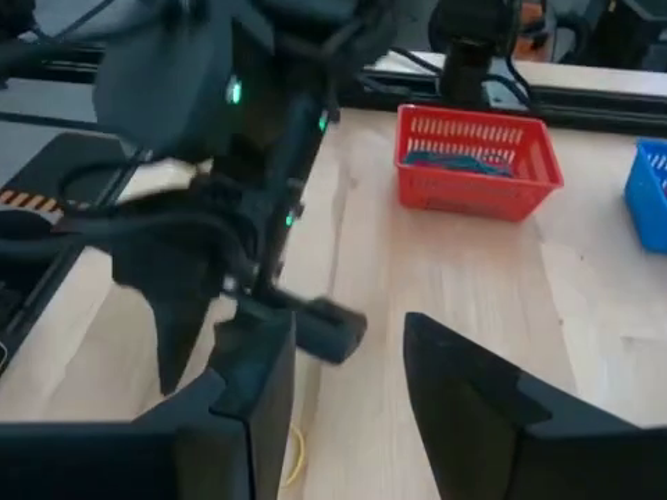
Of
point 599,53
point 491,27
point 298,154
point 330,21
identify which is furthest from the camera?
point 599,53

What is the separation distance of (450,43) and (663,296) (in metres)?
0.35

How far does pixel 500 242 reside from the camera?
437 millimetres

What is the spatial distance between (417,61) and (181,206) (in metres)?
0.56

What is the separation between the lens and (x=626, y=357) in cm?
35.8

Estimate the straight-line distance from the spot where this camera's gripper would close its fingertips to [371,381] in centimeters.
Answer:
23.5

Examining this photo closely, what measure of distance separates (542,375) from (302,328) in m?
0.21

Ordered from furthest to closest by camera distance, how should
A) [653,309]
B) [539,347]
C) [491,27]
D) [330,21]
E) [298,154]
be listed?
[491,27] > [653,309] > [539,347] > [298,154] > [330,21]

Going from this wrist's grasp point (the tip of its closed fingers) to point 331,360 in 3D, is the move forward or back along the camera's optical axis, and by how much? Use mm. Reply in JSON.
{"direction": "forward", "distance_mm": 121}

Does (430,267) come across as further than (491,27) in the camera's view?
No

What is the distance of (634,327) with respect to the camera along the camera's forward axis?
1.239ft

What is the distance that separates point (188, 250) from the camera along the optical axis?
0.688 feet

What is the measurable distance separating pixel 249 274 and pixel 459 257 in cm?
24.3

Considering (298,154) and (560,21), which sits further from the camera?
(560,21)

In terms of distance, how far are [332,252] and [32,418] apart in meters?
0.26

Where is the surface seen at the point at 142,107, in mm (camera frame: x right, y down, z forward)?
(-76, -57, 176)

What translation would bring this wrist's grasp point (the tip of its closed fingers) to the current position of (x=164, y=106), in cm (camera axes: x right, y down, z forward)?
(-7.1, -7.5, 6.3)

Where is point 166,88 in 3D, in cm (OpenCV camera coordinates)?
(-6.6, -6.3, 17.3)

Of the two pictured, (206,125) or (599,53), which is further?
(599,53)

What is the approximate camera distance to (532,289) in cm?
39.9

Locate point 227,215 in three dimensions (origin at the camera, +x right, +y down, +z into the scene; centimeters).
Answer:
(-5.1, -1.6, 21.5)

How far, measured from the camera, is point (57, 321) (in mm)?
346

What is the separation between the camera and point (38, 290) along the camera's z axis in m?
0.36

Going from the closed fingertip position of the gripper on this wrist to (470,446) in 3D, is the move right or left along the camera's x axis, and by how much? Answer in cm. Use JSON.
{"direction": "right", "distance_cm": 1.7}

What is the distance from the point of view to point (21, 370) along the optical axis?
316mm

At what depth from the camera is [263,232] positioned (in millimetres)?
235

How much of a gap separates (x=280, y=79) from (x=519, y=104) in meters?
0.45
